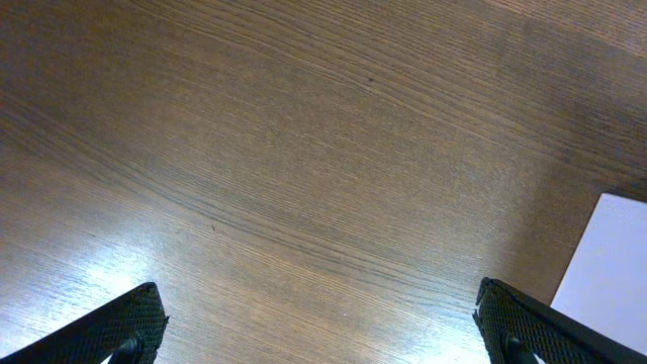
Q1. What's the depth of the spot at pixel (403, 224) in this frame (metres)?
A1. The camera is 0.309 metres from the spot at pixel (403, 224).

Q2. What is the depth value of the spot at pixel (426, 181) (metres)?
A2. Around 0.300 metres.

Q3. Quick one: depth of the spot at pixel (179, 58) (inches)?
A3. I'd estimate 11.9 inches.

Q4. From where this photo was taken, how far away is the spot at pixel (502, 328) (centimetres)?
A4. The depth is 8.3 centimetres.

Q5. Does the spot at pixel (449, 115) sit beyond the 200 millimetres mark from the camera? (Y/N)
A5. Y

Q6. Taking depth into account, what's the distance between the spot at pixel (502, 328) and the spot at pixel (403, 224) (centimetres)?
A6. About 22.8 centimetres, straight-line.

